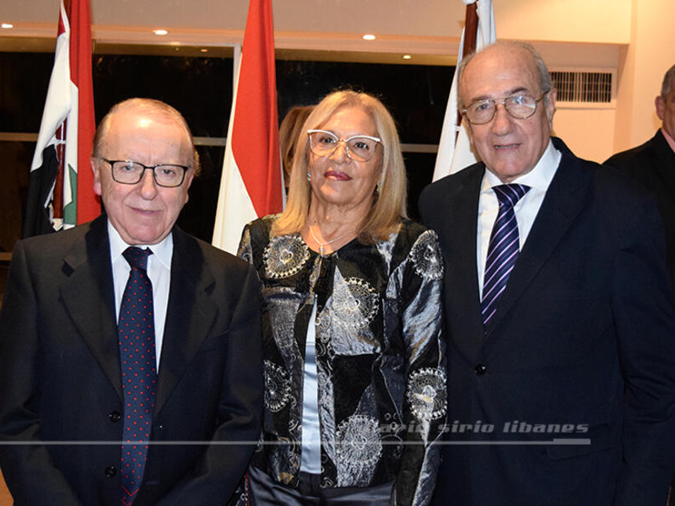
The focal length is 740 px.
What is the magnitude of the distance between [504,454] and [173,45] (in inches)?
184

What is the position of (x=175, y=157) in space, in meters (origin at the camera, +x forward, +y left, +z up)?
(1.87, 0.41, 0.24)

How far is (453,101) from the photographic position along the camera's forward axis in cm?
309

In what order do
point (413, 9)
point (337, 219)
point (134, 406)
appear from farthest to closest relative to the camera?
1. point (413, 9)
2. point (337, 219)
3. point (134, 406)

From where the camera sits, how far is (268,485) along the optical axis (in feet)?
6.60

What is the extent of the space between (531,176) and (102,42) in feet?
15.1

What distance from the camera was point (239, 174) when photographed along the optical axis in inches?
128

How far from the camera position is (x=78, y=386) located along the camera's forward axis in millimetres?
1737

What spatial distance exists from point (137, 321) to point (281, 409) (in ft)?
1.52

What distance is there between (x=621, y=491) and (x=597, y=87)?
4.13 m

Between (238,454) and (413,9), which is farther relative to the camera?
(413,9)

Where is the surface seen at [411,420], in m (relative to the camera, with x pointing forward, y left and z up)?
(1.94, -0.19, -0.44)

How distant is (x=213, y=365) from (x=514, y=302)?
0.79 metres

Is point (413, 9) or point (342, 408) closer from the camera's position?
point (342, 408)

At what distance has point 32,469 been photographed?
1.68 meters

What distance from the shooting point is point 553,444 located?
6.22ft

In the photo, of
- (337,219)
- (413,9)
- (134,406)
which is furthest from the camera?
(413,9)

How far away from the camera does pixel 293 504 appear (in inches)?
77.5

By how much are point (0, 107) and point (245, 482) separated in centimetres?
524

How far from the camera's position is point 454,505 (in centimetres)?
202

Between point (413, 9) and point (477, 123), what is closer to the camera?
point (477, 123)

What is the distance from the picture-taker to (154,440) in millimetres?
1759

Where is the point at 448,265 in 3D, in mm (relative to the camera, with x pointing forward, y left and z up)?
(2049, -309, -34)
